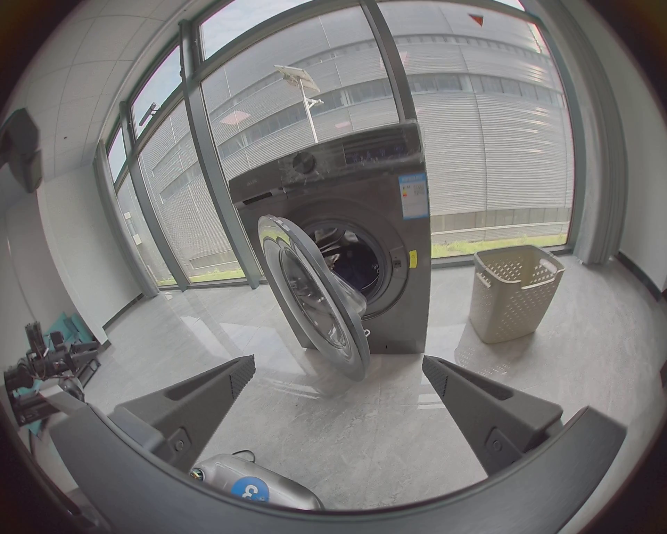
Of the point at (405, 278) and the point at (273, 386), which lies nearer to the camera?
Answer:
the point at (405, 278)
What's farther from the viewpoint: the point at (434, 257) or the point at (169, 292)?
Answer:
the point at (169, 292)
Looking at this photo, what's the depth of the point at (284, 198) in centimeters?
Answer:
49.1 centimeters
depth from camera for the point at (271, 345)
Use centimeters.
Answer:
95.7 centimeters
